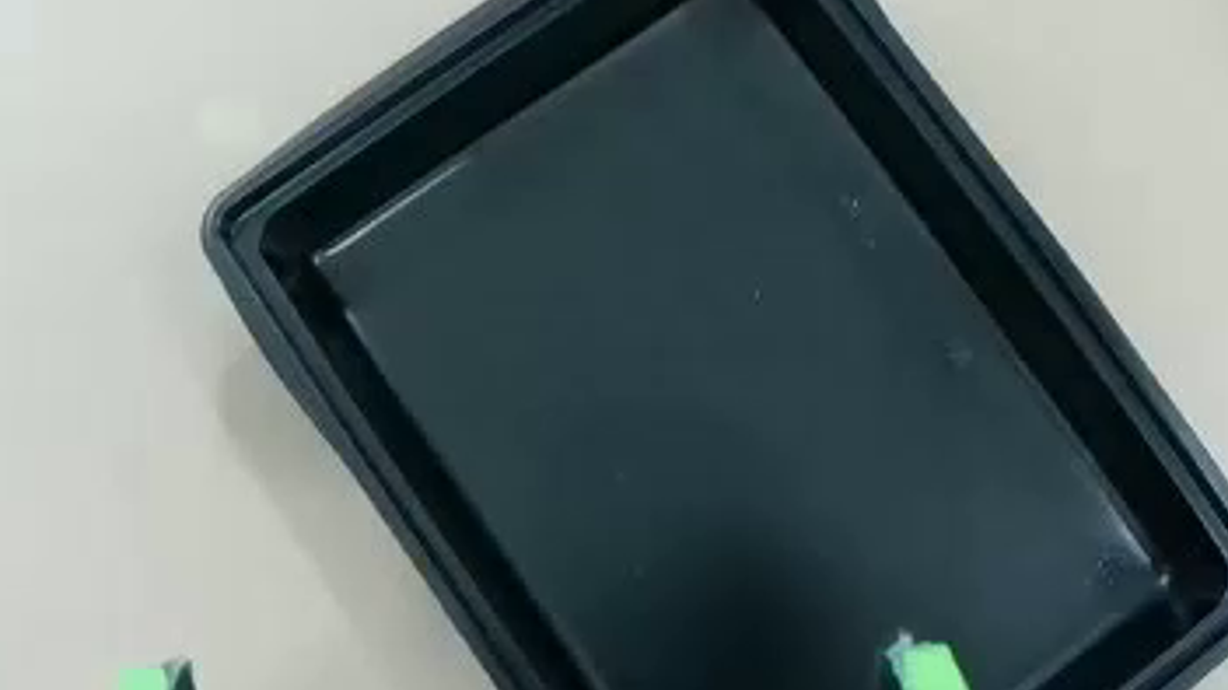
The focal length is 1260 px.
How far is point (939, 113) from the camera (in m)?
0.23
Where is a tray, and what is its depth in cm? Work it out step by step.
Location: (715, 380)
Opposite edges: (454, 618), (1031, 215)
Size in the image = sqrt((1031 - 454)**2 + (618 - 215)**2) = 704 px
Actual size ~ 13.4 cm
Depth = focal length * actual size / size in the image = 1260 * 13.4 / 704 = 24.0 cm
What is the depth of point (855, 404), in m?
0.26
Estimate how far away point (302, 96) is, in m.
0.28
